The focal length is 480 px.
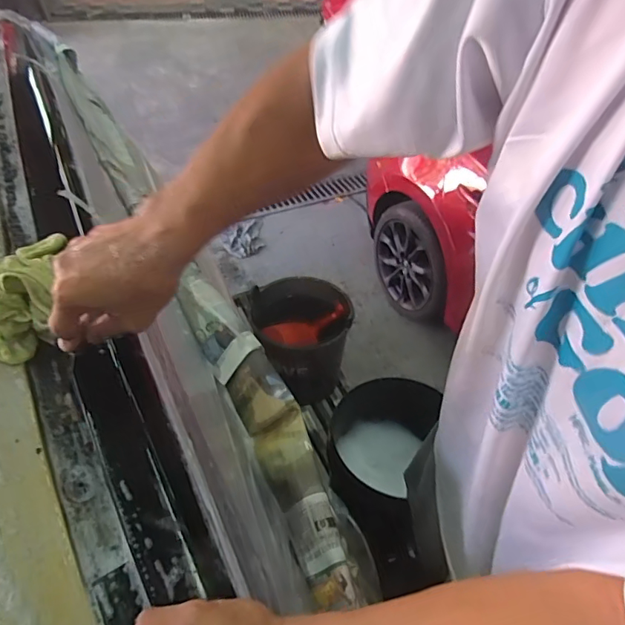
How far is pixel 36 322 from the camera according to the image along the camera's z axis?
44.1 centimetres

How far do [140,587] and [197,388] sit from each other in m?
0.333

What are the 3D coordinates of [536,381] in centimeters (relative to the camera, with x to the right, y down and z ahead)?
(13.1, 4.1, 28.4)

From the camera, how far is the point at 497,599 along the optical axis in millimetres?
257

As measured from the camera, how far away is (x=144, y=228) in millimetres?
369

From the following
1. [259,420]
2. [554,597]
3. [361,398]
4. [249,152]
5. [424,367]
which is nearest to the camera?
[554,597]

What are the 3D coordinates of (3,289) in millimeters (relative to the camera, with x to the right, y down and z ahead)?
(-274, -20, 423)

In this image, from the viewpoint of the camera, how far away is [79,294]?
0.362 meters

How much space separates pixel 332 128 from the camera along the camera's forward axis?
33.1cm

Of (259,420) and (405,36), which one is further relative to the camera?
(259,420)

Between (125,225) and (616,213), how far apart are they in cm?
33.3

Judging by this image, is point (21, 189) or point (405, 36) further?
point (21, 189)

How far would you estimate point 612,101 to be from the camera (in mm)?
195

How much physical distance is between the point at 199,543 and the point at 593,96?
0.379 metres

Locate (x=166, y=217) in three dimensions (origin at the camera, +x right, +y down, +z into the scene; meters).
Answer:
(-0.109, -0.070, 0.361)

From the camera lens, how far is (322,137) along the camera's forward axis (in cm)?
33.7

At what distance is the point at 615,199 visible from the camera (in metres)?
0.200

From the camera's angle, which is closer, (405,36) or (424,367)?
(405,36)

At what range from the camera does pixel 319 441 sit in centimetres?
134.8

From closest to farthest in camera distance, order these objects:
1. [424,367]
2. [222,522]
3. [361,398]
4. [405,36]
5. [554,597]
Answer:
[554,597]
[405,36]
[222,522]
[361,398]
[424,367]

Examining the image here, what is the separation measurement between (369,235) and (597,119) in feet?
8.899

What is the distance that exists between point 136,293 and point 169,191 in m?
0.082

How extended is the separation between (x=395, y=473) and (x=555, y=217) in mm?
1047
